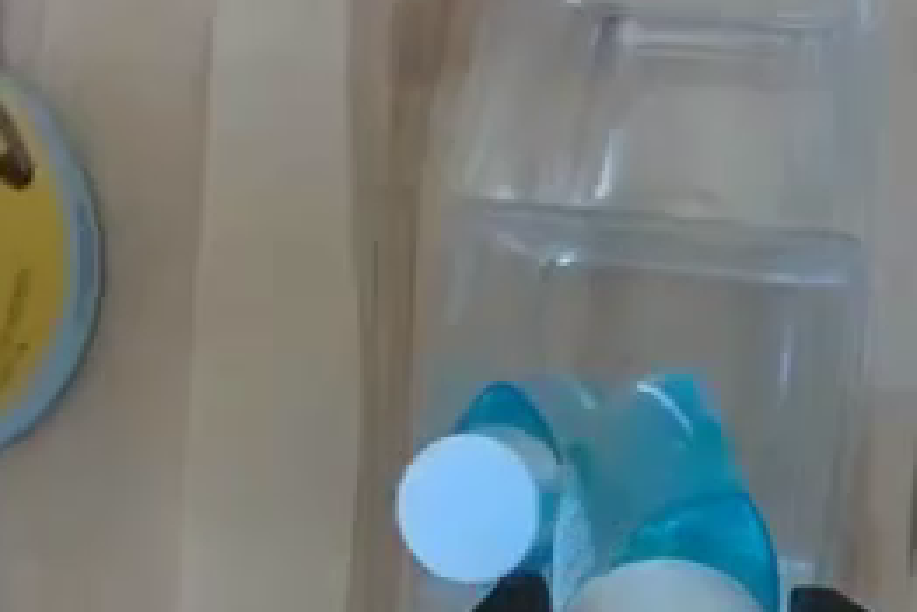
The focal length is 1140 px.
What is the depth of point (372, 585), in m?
0.285
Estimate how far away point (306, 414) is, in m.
0.285
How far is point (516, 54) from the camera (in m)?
0.272
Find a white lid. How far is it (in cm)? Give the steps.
Position in the image: (470, 494)
Opposite edges: (397, 508), (544, 508)
Apparent size = 544 - 397 = 147 px
Real size: about 2.5 cm
Distance from the camera = focal length * real size / apparent size = 1140 * 2.5 / 147 = 19.4 cm
